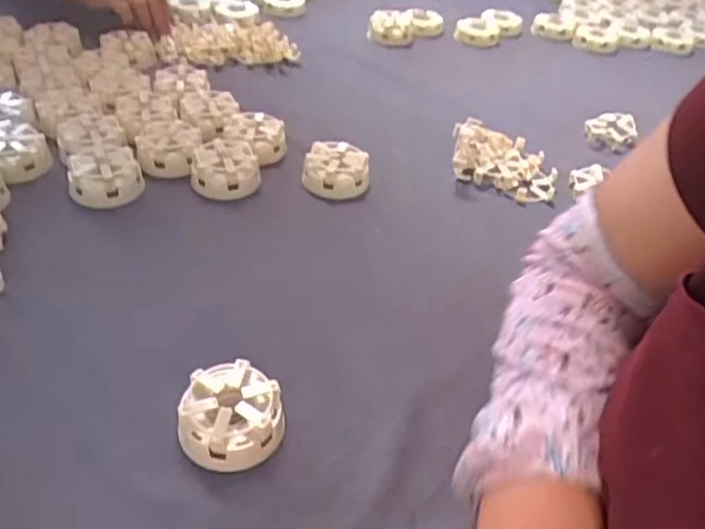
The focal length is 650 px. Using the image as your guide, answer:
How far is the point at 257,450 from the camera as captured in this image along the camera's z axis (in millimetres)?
410

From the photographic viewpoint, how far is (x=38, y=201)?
2.026 ft

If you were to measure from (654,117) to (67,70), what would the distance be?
87.8cm

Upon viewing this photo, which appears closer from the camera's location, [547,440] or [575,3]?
[547,440]

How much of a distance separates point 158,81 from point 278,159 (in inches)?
7.72

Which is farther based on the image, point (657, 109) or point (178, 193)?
point (657, 109)

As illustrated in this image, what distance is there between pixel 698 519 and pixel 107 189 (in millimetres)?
538

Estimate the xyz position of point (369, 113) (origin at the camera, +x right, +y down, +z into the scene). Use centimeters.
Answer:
(2.3, -21.0, 90.7)

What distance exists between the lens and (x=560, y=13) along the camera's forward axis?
105.4 cm

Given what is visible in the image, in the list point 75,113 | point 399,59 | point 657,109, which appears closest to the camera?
point 75,113

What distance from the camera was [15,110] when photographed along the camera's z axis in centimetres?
71.3

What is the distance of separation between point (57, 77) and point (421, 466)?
2.123 ft

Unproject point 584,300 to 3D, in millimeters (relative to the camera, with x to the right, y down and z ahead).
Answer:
(135, 21, 380)

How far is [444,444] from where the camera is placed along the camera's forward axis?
1.398 feet

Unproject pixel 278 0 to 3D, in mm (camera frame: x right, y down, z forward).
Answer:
(-122, -434, 1071)

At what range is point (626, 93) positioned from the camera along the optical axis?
1.033m

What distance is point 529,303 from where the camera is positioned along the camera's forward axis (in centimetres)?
39.6

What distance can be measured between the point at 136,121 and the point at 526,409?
53.9 centimetres

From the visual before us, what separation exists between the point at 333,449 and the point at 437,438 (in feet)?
0.225

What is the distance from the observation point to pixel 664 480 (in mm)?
284

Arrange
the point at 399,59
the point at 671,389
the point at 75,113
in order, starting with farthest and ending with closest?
the point at 399,59 → the point at 75,113 → the point at 671,389

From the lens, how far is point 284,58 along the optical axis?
0.901 m
